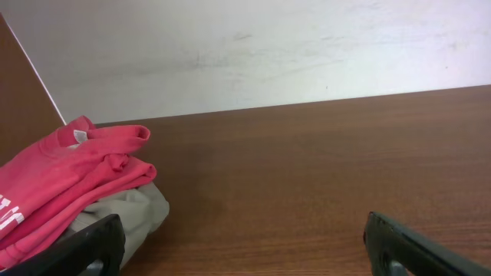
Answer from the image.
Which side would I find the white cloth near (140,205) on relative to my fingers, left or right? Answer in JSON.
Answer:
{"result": "left"}
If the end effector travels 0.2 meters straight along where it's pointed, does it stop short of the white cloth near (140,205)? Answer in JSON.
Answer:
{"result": false}
